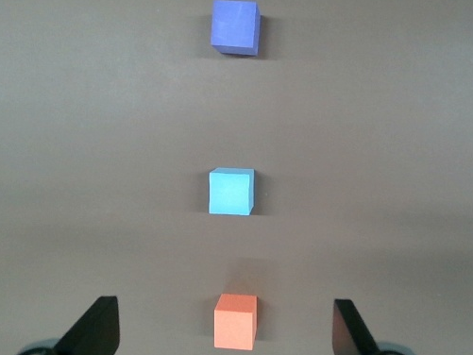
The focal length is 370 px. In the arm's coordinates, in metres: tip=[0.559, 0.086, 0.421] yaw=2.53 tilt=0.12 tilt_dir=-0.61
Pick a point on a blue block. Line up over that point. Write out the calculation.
Blue block: at (235, 21)
Spot straight below the gripper: (275, 180)
Error right in the image: about -0.049 m
Error up in the image: about 0.228 m
Image right, in the arm's axes = (cos(yaw), sin(yaw)) = (cos(2.53), sin(2.53)) = (-0.819, 0.574)
Image up, in the arm's axes = (-sin(yaw), cos(yaw)) = (-0.574, -0.819)
Move = error right * image right + error up * image up = -0.049 * (-0.819, 0.574) + 0.228 * (-0.574, -0.819) = (-0.091, -0.215) m
New position = tip + move = (0.559, 0.086) + (-0.091, -0.215) = (0.468, -0.129) m
Length of the move = sqrt((-0.091)^2 + (-0.215)^2) = 0.233 m
Lined up before the move (within 0.02 m)? 0.233 >= 0.02, so no
